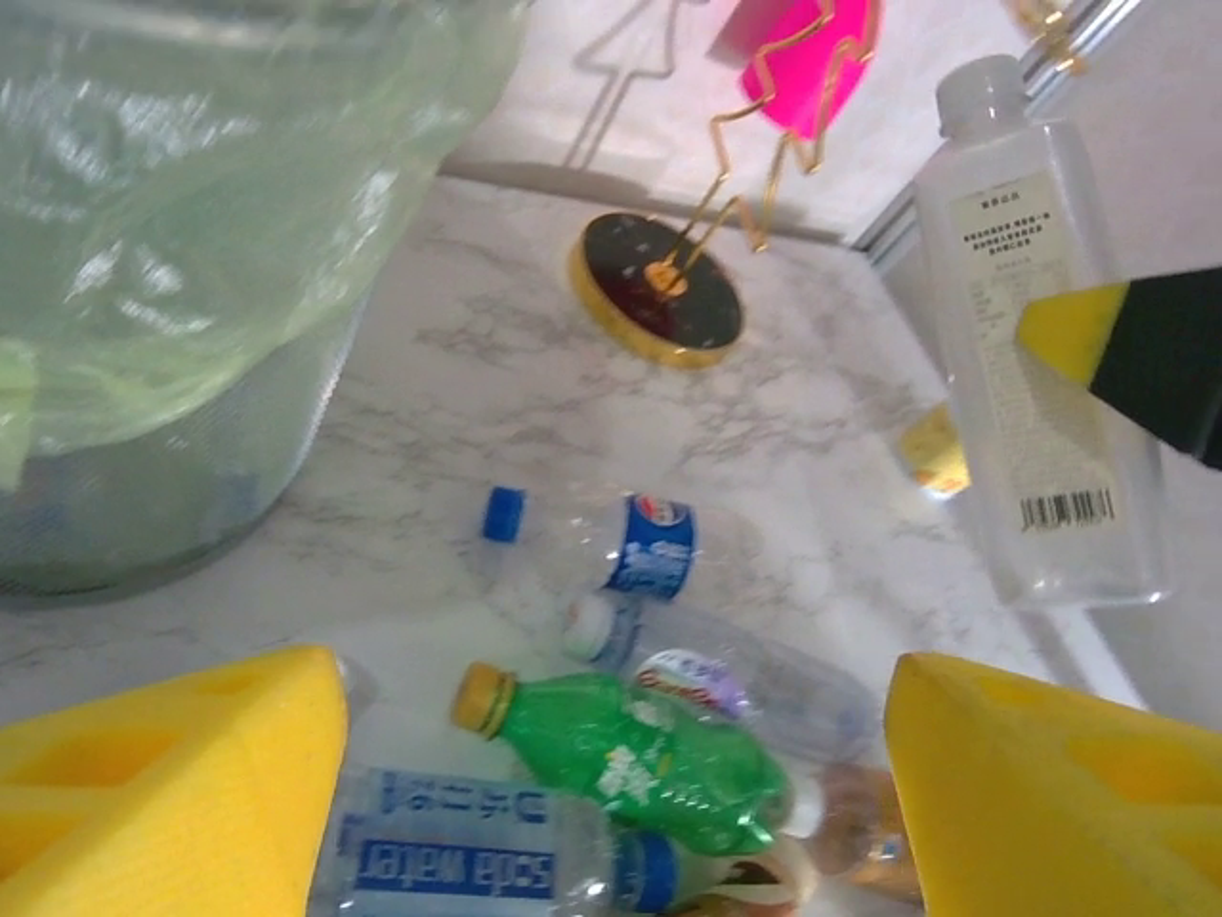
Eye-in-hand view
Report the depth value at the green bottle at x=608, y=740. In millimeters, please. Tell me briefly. The green bottle at x=608, y=740 has a depth from the camera of 330 millimeters.
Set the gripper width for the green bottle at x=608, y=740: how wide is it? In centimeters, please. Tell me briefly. The estimated width of the green bottle at x=608, y=740 is 5.6 centimeters.
